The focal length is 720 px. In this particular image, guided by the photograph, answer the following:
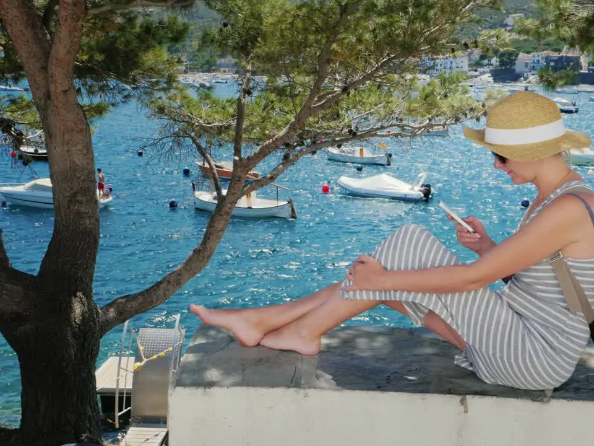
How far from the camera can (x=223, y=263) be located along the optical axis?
16.2 meters

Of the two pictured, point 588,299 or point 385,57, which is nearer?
point 588,299

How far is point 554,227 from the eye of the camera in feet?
5.84

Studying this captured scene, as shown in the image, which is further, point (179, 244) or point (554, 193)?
point (179, 244)

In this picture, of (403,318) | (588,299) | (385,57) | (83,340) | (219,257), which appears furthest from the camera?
(219,257)

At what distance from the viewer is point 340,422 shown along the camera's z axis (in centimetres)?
197

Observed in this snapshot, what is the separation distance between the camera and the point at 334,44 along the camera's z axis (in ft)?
18.1

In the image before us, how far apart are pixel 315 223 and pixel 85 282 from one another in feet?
48.3

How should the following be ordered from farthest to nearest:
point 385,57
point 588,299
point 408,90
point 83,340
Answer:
point 408,90 → point 385,57 → point 83,340 → point 588,299

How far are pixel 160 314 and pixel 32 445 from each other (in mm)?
8612

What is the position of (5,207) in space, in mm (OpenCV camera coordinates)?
(-7885, -428, 20004)

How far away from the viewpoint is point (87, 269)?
14.9ft

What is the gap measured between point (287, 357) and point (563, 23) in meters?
3.52

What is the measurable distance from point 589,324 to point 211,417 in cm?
104

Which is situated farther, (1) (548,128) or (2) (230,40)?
(2) (230,40)

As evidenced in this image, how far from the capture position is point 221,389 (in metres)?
1.95

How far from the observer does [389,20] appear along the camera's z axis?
5.24m

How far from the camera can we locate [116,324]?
196 inches

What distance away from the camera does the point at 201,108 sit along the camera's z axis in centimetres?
710

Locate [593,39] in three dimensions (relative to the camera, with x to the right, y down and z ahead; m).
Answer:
(1.82, -1.13, 4.36)

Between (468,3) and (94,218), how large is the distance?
9.84ft

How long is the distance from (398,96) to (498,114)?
196 inches

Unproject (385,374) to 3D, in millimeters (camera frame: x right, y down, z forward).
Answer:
(254, 433, 2063)
